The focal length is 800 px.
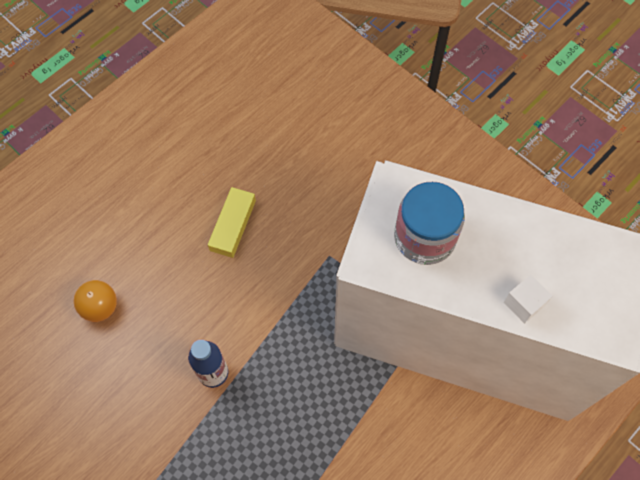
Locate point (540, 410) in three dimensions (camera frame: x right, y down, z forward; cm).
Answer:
(37.8, 29.2, 137.8)

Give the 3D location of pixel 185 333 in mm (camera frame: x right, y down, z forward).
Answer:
(-243, 169, 1449)

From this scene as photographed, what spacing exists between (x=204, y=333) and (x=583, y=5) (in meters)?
1.81

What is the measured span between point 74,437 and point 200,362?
11.06 inches

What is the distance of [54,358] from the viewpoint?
4.699 feet

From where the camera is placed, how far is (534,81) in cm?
247.2

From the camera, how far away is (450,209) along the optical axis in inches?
41.65

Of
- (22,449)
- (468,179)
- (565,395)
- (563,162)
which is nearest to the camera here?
(565,395)

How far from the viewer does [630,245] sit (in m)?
1.14

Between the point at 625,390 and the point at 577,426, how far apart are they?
11.1cm

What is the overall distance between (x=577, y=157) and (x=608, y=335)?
138.1cm

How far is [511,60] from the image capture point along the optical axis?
2503mm

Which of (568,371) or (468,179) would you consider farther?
(468,179)

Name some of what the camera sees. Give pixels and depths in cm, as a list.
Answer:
- cube [527,299]: 106.6 cm
- block [232,222]: 150.3 cm

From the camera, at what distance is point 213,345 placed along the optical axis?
51.86 inches

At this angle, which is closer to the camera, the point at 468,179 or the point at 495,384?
the point at 495,384

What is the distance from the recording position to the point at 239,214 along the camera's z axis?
1510 mm

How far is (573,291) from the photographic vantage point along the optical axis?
111.3cm
